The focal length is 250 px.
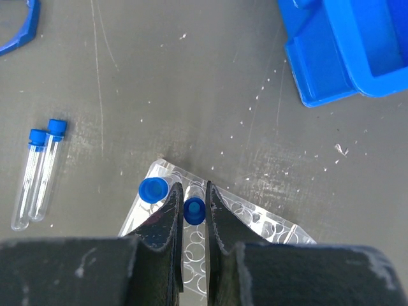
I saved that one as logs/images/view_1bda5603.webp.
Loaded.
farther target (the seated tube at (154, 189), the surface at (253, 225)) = The surface at (253, 225)
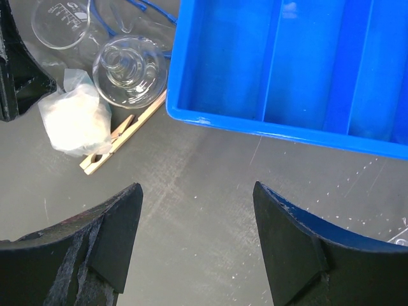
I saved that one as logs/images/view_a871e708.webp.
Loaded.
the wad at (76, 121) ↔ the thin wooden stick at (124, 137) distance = 0.05 meters
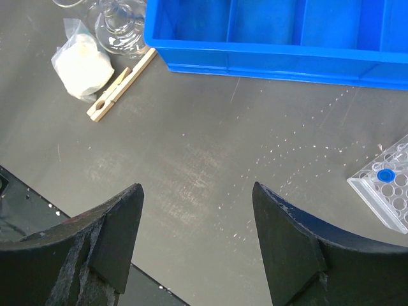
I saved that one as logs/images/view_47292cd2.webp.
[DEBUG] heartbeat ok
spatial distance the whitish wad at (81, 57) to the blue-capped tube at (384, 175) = 0.38 meters
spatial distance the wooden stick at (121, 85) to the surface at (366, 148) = 0.34 meters
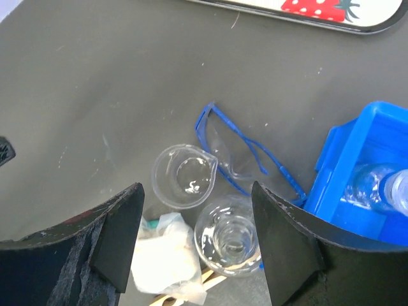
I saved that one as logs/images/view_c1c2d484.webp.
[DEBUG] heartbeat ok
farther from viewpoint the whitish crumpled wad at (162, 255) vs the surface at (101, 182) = The surface at (101, 182)
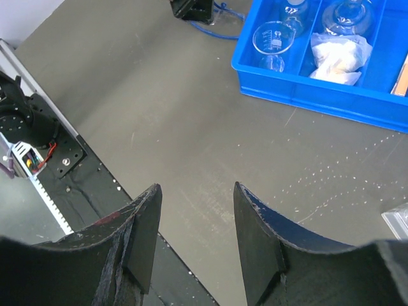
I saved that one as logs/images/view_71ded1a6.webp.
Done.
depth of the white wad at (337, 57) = 0.35 meters
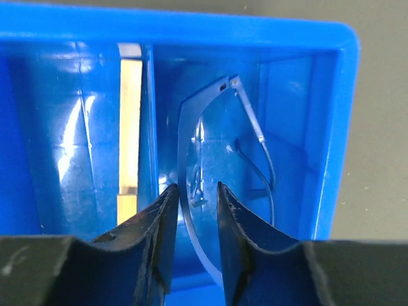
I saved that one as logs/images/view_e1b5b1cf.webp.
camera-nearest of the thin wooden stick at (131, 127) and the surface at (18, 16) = The surface at (18, 16)
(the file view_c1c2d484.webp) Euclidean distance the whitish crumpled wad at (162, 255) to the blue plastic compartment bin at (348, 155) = 0.19 meters
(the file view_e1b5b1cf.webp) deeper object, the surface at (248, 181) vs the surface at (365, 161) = The surface at (365, 161)
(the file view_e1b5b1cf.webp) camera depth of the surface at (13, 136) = 0.15 meters
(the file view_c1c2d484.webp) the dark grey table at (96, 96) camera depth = 0.31 meters
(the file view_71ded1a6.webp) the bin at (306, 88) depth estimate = 0.34 meters
